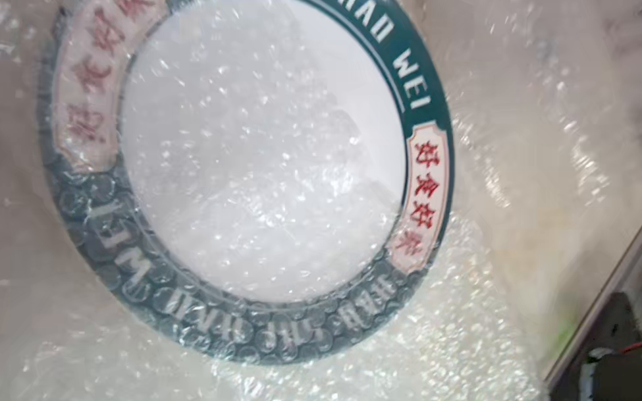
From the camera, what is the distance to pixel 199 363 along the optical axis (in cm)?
21.7

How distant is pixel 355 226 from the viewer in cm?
26.8

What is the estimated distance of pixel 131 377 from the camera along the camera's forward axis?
203mm

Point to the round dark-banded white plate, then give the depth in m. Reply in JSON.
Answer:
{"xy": [340, 61], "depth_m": 0.276}

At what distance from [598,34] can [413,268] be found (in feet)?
1.250

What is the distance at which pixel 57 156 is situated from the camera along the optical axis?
203 mm

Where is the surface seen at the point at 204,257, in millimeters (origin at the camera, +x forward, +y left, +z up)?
(224, 53, -26)

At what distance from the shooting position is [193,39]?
237 mm

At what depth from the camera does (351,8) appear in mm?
261

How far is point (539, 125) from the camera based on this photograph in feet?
1.251

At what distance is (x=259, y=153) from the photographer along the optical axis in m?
0.244

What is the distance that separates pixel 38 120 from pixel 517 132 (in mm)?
326

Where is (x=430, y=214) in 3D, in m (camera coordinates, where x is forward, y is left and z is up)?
(0.286, -0.074, -0.009)

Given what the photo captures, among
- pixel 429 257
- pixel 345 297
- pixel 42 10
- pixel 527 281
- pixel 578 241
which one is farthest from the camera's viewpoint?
pixel 578 241

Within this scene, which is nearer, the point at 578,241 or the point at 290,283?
the point at 290,283

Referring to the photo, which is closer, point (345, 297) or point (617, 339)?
point (345, 297)

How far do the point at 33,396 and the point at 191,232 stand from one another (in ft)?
0.270

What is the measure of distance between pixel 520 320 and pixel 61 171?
313 millimetres
